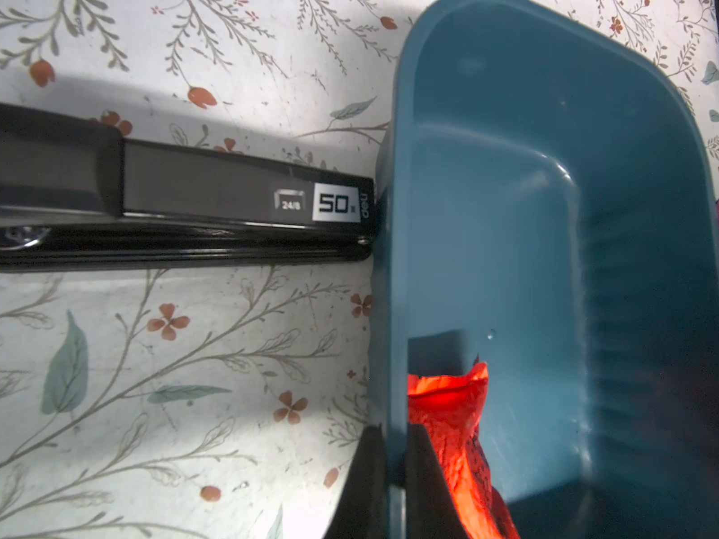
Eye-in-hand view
Forward gap along the gripper's axis between gripper tips and the black stapler at (169, 201)?
2.9cm
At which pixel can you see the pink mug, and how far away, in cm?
I don't see the pink mug anywhere in the frame.
